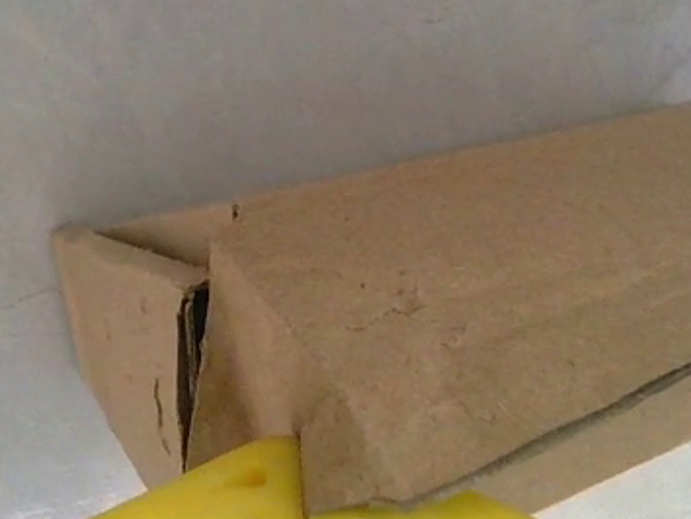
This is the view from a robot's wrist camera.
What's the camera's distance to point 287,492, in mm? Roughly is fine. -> 78 millimetres
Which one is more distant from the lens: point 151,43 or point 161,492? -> Point 151,43
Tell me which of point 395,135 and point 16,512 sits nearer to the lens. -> Point 16,512
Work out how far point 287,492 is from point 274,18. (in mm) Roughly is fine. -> 215 millimetres
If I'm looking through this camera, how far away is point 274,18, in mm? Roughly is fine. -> 264 millimetres
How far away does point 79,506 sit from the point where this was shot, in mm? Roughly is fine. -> 265 millimetres
